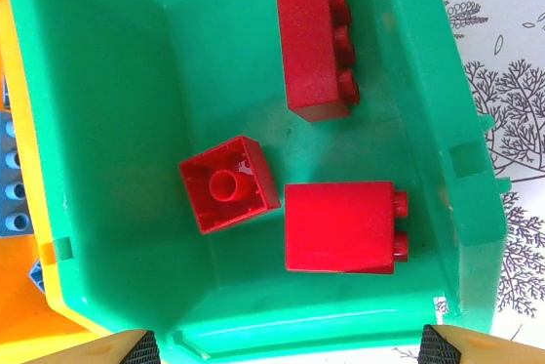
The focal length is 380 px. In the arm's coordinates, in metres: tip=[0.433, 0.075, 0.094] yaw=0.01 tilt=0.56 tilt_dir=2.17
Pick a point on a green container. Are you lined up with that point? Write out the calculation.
Green container: pixel (116, 112)
Spot straight below the gripper: (323, 308)
Error right in the picture ≈ -0.073 m
Error up in the picture ≈ 0.071 m
Picture right, in the arm's axes = (cos(yaw), sin(yaw)) = (cos(0.01), sin(0.01)) = (1.000, 0.010)
Picture up, in the arm's axes = (-sin(yaw), cos(yaw)) = (-0.010, 1.000)
Move = error right × picture right + error up × picture up = -0.073 × (1.000, 0.010) + 0.071 × (-0.010, 1.000) = (-0.074, 0.070) m
New position = tip + move = (0.433, 0.075) + (-0.074, 0.070) = (0.359, 0.145) m
Distance to move = √((-0.074)² + 0.070²) = 0.102 m
Lined up (within 0.02 m)? 0.102 ≥ 0.02, so no
